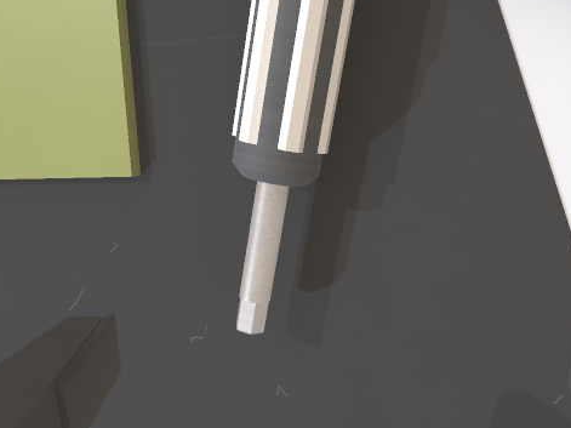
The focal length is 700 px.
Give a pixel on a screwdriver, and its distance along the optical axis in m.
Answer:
(287, 96), 0.184 m

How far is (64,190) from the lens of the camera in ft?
0.81

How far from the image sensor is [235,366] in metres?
0.23

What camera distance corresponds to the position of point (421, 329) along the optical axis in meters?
0.20

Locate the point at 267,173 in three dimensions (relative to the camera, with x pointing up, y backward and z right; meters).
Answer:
(0.011, -0.189, -0.005)

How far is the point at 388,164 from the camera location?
20.1cm

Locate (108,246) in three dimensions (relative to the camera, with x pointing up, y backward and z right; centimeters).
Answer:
(-1.1, -24.3, -5.9)

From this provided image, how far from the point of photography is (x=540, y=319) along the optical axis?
0.621 ft

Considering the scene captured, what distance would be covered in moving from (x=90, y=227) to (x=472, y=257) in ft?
0.42

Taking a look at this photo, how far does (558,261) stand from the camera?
0.18 meters

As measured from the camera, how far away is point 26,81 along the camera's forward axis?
0.24 metres

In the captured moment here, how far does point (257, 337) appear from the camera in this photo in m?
0.23
